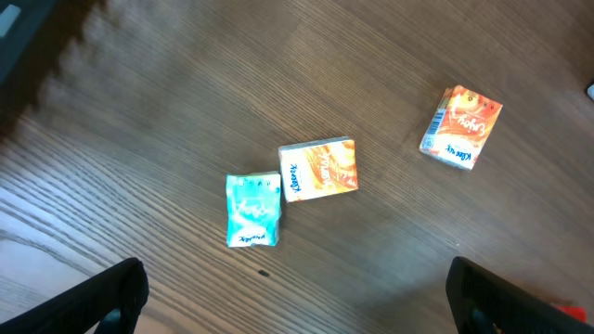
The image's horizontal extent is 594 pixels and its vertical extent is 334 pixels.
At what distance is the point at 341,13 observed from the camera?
29.5cm

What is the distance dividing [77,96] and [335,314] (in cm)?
35.1

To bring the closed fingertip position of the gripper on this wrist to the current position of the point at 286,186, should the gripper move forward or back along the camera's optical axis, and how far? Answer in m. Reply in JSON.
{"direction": "forward", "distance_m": 0.193}

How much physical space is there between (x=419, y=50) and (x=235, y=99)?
0.197 meters

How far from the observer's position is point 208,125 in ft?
0.968

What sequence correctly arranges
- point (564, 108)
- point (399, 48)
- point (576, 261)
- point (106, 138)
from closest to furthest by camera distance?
point (106, 138) → point (399, 48) → point (564, 108) → point (576, 261)

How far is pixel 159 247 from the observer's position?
1.013 ft

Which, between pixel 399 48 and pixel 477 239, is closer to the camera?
pixel 399 48

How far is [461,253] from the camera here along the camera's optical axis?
14.16 inches

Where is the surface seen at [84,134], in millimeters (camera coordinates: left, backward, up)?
(200, -281, 31)

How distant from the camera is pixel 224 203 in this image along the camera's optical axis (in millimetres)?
310

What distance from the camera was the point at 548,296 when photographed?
0.389m

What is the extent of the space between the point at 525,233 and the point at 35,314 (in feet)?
1.499

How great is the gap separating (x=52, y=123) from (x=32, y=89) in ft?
0.109

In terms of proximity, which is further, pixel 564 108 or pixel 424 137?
pixel 564 108

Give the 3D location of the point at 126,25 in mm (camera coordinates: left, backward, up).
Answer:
(155, -271, 129)

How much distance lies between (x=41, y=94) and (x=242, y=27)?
0.193 metres

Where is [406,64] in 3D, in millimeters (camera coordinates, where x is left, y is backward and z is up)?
(-114, -312, 107)

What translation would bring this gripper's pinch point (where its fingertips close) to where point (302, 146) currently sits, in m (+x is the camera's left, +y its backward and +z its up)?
(-0.005, -0.198, 0.055)

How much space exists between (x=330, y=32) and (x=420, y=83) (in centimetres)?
10.9

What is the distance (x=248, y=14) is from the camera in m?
0.283

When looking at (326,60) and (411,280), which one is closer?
(326,60)

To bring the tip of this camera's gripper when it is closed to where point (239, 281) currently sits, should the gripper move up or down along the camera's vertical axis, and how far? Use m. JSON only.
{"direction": "down", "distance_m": 0.090}

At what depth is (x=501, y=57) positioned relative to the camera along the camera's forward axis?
32.4 centimetres

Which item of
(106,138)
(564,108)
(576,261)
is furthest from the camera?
(576,261)

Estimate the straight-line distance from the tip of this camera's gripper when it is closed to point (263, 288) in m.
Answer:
0.259

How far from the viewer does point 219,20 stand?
0.281 m
